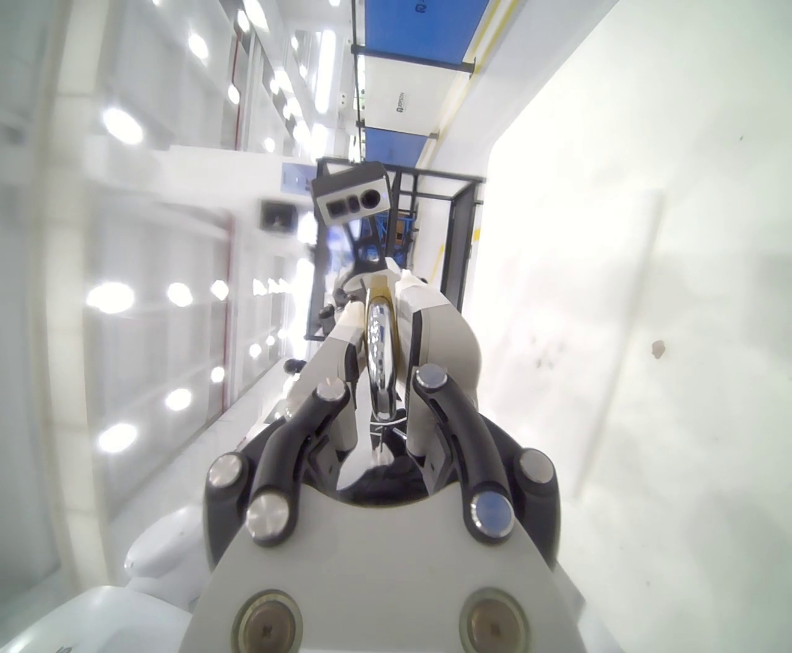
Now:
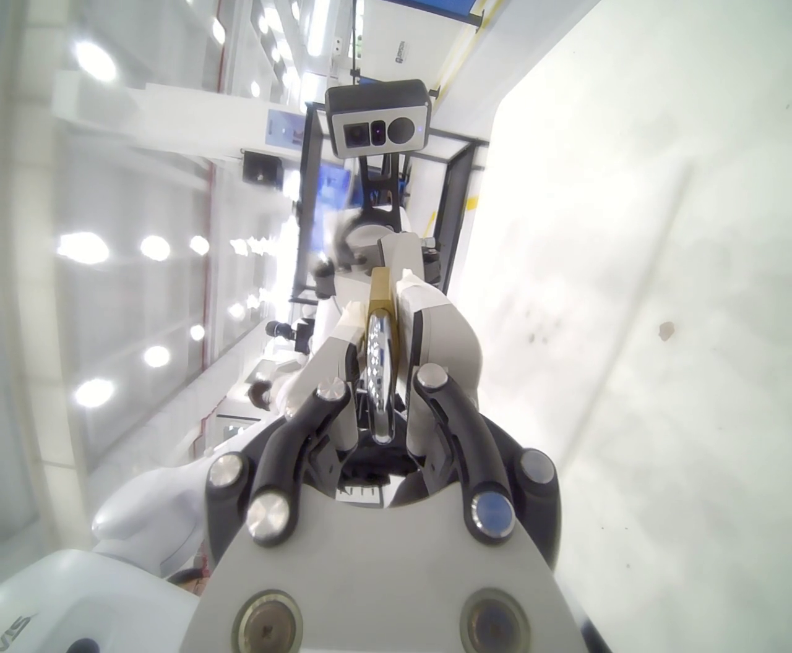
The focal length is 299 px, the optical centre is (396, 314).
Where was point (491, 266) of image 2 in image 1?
[496, 296]
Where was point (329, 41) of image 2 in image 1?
[335, 97]
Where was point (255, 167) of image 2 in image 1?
[271, 215]
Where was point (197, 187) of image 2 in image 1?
[218, 237]
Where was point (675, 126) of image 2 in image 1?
[645, 163]
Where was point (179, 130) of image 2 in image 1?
[200, 186]
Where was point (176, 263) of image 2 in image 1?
[197, 308]
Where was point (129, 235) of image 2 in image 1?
[154, 283]
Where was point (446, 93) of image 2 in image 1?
[445, 136]
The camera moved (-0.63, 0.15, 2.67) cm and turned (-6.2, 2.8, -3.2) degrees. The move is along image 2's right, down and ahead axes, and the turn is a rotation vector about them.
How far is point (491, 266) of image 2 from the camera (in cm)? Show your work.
In image 1: (496, 296)
Lens distortion: small
With the camera's turn undone = (496, 296) rotated by (6.2, -2.8, 3.2) degrees = (483, 269)
Shift in x = 483 − 491 = -8 px, too small to triangulate
Depth by eye ≈ 49.7 cm
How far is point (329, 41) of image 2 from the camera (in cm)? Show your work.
In image 1: (335, 97)
Lens distortion: too large to triangulate
Depth by eye ≈ 436.8 cm
